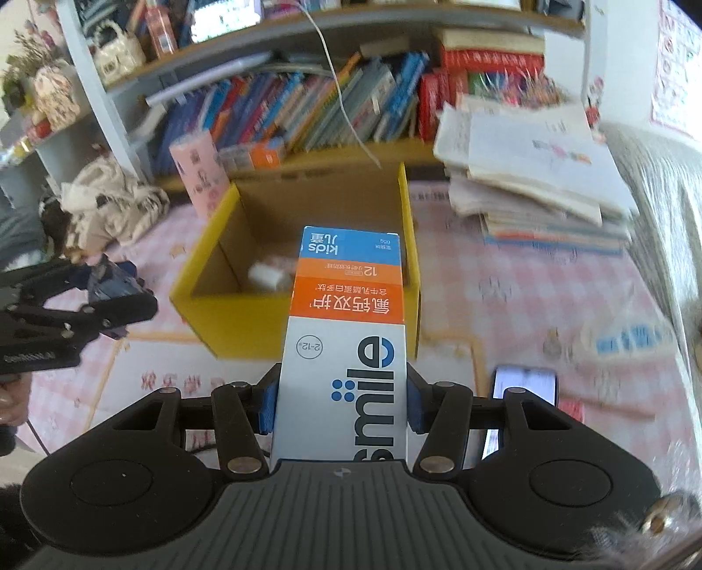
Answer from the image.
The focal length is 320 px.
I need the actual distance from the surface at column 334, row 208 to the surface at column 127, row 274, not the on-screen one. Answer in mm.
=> 310
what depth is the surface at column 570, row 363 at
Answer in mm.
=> 296
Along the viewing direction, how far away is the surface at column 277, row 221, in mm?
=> 473
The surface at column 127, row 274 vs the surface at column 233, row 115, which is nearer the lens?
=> surface at column 127, row 274
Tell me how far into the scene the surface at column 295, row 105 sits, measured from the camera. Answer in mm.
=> 567
